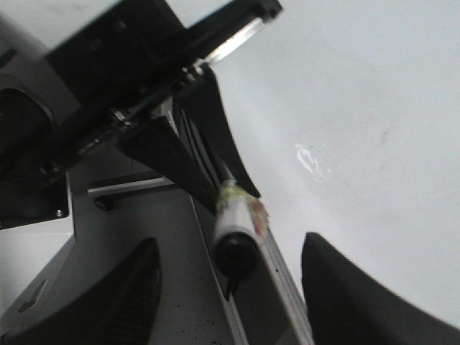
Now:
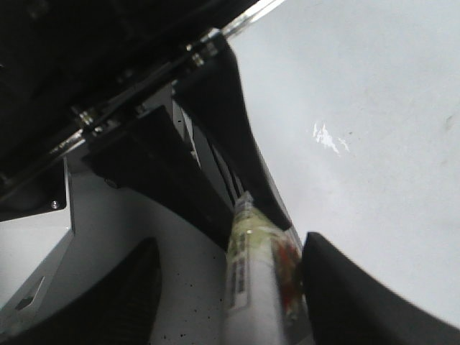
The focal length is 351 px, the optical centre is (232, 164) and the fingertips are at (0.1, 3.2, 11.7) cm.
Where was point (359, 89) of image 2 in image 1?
[317, 112]
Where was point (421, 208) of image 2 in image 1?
[366, 205]
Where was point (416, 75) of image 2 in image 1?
[360, 99]
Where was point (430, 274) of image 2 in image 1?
[375, 257]
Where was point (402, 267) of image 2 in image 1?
[354, 253]
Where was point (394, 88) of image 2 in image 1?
[344, 109]
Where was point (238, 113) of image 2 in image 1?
[219, 114]
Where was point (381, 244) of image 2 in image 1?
[337, 235]
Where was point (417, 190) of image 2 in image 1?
[363, 190]
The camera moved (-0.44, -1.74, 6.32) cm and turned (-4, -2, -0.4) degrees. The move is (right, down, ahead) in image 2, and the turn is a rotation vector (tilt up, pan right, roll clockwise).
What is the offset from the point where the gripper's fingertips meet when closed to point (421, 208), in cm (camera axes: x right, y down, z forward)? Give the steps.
In image 1: (366, 205)
Lens distortion: small
Without the rotation = (366, 205) rotated by (4, 2, 0.4) degrees = (379, 182)
Shift in x = 379 - 421 = -42 px
Pixels from centre = 379 - 232 = 147 px
Depth = (focal length * move right - pixels from centre * move ahead) / shift = (351 * (-0.44) - 147 * 6.32) / (-42) = (-154.44 - 929.04) / (-42) = -1083.48 / (-42) = 25.8 cm
Right of the camera ≈ 13.8 cm
Down from the camera ≈ 3.1 cm
From the fingertips = (right, down, depth) - fingertips = (13.8, 3.1, 25.8) - (0.1, 3.2, 11.7) = (13.7, -0.1, 14.1) cm
Between the fingers? no
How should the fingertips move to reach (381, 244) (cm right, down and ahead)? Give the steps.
In image 1: (337, 235)
Lens distortion: small
Without the rotation = (337, 235) rotated by (4, 2, 0.4) degrees = (349, 211)
Shift in y = 211 - 244 = -33 px
Pixels from centre = 211 - 164 = 47 px
Depth = (focal length * move down - pixels from centre * move ahead) / shift = (351 * (-1.74) - 47 * 6.32) / (-33) = (-610.74 - 297.04) / (-33) = -907.78 / (-33) = 27.5 cm
Right of the camera ≈ 11.5 cm
Down from the camera ≈ 6.1 cm
From the fingertips = (right, down, depth) - fingertips = (11.5, 6.1, 27.5) - (0.1, 3.2, 11.7) = (11.4, 2.9, 15.8) cm
Between the fingers? no
